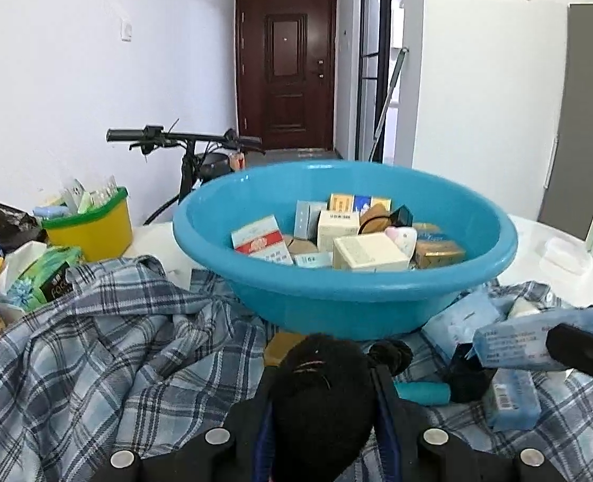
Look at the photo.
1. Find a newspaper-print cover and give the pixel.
Not in frame.
2. Give the pixel coordinates of a plaid shirt.
(x=77, y=383)
3. Depth reading at the teal tube (inches)? Number only.
8.2
4. How far into the scene is the yellow tub, counting from the camera (inches)? Number only.
15.2
